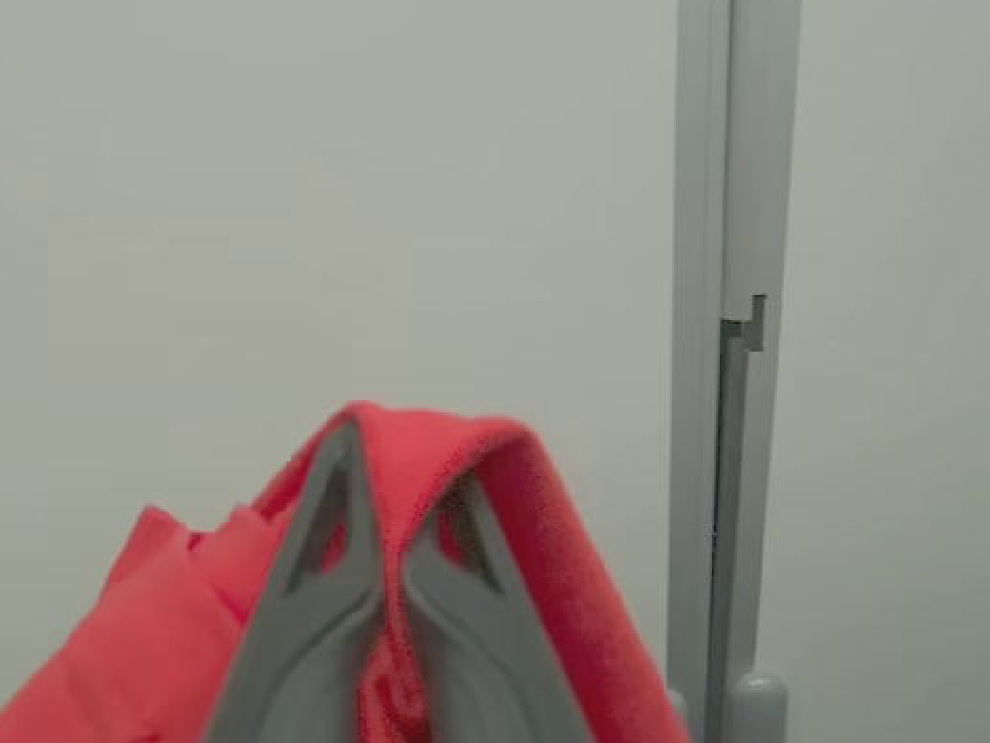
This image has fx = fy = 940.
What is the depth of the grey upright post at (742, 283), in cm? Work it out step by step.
Physical span ≈ 6.6 cm
Opposite edges: (675, 283), (782, 284)
Span in pixels = √((782 - 675)² + (284 - 283)²) = 107 px
Distance = focal length × physical span / span in pixels = 940 × 6.6 / 107 = 58.0 cm
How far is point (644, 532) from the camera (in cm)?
59.0
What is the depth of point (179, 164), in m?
0.491
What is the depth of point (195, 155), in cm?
49.0
